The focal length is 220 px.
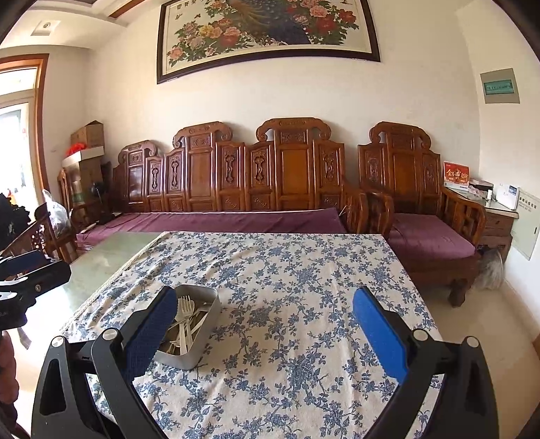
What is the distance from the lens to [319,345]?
0.376 meters

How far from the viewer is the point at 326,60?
1226 millimetres

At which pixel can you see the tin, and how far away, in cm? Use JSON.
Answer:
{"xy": [200, 347], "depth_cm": 35.9}

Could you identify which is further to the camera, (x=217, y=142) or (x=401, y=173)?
(x=217, y=142)

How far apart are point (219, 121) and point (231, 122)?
9.7 cm

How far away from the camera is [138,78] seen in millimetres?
1437

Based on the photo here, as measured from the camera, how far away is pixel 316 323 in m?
0.437

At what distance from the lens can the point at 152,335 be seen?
79 mm

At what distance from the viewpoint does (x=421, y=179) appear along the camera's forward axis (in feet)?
4.217

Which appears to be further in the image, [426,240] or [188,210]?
[188,210]

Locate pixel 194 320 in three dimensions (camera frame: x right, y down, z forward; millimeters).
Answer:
(-175, 235, 443)

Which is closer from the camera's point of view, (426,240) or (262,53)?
(426,240)

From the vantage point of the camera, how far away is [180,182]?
63.75 inches

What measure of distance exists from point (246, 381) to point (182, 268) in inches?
17.96

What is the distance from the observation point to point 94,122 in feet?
5.026

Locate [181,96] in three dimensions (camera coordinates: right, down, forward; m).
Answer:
(-0.722, -1.026, 1.472)

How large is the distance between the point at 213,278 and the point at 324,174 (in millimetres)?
1089

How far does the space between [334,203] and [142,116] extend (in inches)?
71.46
